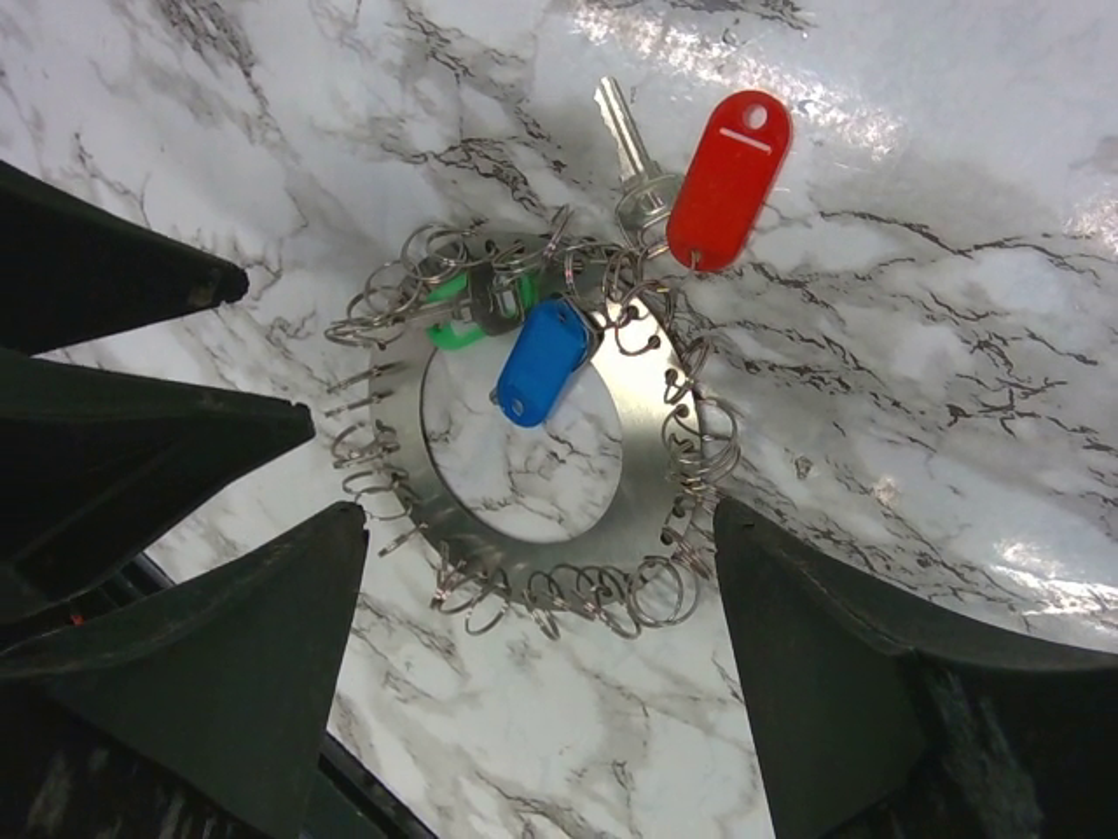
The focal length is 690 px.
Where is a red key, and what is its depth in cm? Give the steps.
Position in the image: (743, 147)
Edge pixels: (690, 164), (765, 197)
Apparent span = sqrt((765 - 690)^2 + (197 - 164)^2) = 82 px
Physical span: about 2.2 cm
Distance from the camera = focal length * physical span / apparent span = 690 * 2.2 / 82 = 18.5 cm
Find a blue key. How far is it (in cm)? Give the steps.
Position in the image: (552, 345)
Edge pixels: (515, 345), (568, 380)
Apparent span = sqrt((568 - 515)^2 + (380 - 345)^2) = 64 px
Physical span: about 2.2 cm
Distance from the camera = focal length * physical span / apparent span = 690 * 2.2 / 64 = 23.7 cm
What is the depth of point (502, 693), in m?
0.292
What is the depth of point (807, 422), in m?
0.197
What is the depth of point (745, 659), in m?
0.124
